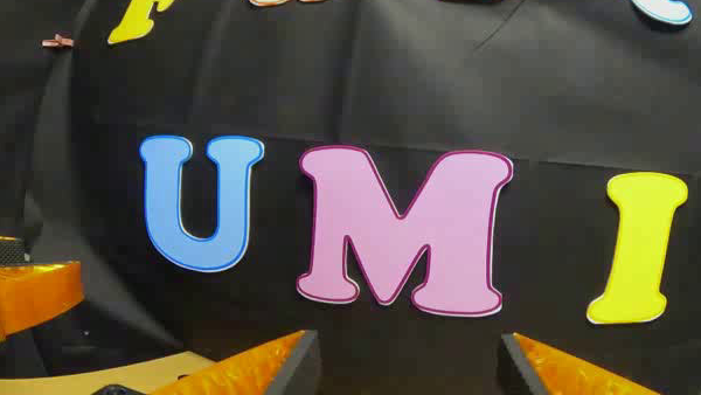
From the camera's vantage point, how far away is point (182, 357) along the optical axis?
875 millimetres

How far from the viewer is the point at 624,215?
1.651 ft

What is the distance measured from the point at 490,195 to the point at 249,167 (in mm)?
438

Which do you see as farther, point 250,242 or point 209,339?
point 209,339

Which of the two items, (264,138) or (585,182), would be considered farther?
(264,138)

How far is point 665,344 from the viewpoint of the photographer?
46.5 cm

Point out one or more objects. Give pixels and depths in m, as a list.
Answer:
- black cloth wall [478, 91]: 0.597 m

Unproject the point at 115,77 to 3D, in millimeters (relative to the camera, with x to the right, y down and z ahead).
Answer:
(-658, -342, 822)

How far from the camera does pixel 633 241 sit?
0.496m

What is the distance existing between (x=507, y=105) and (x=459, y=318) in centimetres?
42.5

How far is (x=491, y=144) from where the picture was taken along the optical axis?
1.911 ft

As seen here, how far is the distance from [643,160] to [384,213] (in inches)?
18.48

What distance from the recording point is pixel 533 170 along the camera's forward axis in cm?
55.8

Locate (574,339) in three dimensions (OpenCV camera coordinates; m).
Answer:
(0.378, 0.296, 0.530)

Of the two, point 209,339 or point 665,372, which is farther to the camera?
point 209,339

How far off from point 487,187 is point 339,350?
1.476ft

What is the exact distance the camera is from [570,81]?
549 mm

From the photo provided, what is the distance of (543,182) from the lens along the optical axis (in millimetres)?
552
